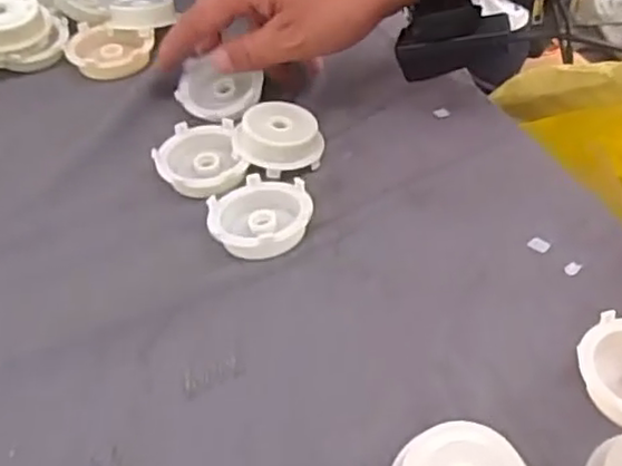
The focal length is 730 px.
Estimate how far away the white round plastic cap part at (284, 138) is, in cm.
43.6
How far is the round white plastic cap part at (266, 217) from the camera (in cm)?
39.1
